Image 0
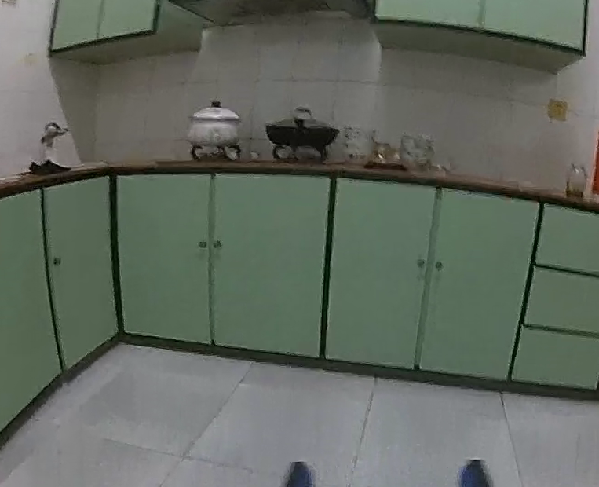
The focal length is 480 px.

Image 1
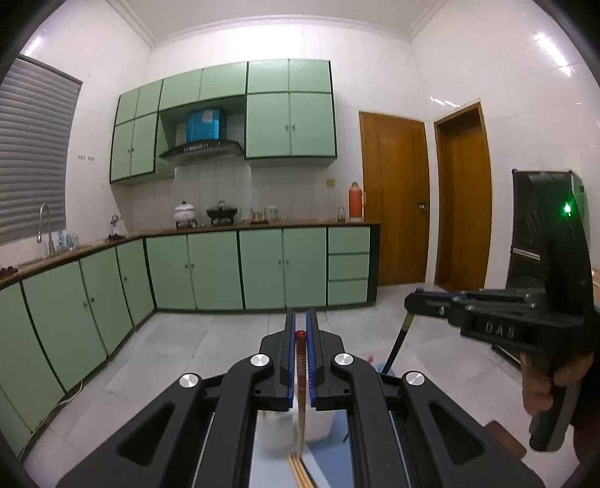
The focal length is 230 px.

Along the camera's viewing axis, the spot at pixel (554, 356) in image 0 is 1.59 metres out.
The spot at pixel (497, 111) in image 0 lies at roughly 1.98 metres from the camera.
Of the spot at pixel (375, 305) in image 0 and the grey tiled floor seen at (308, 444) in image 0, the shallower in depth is the grey tiled floor seen at (308, 444) in image 0.
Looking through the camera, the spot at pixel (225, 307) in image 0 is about 1.90 metres away.
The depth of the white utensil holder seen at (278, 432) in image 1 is 0.30 metres.
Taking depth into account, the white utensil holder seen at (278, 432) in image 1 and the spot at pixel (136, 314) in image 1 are 1.87 metres apart.
